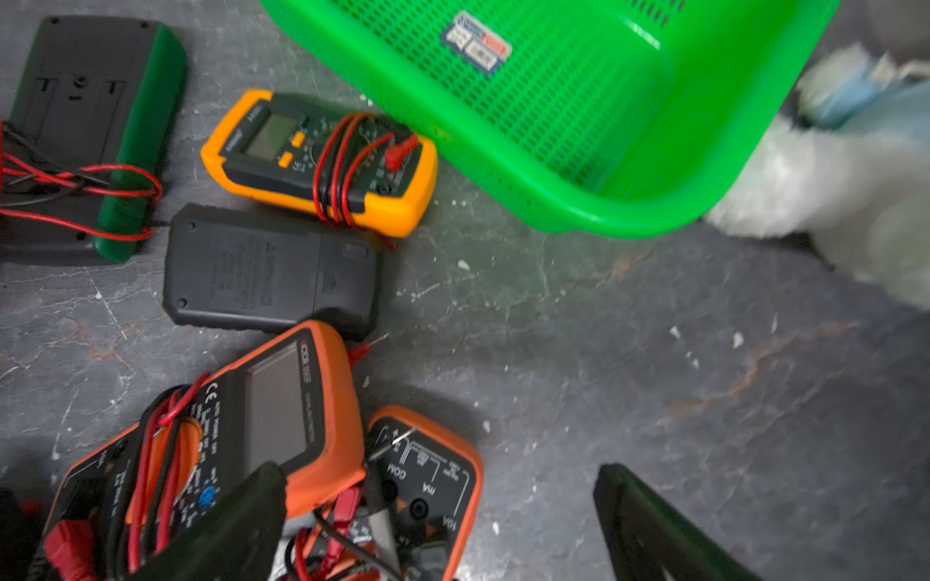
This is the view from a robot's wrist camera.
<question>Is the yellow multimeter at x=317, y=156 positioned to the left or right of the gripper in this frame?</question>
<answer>left</answer>
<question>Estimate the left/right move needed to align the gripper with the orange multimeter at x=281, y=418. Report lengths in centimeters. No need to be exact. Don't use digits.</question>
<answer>left eight centimetres</answer>
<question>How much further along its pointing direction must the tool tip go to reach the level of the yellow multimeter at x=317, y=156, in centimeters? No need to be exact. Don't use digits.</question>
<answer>fifteen centimetres</answer>
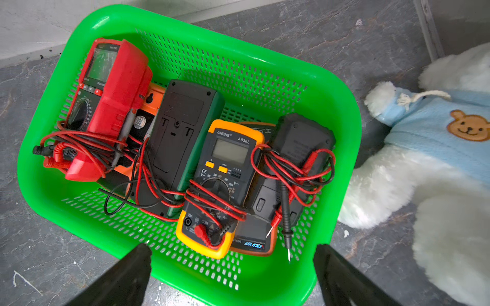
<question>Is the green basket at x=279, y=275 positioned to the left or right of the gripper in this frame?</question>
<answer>right</answer>
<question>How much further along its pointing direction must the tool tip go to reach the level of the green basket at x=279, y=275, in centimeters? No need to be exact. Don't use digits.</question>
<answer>six centimetres</answer>
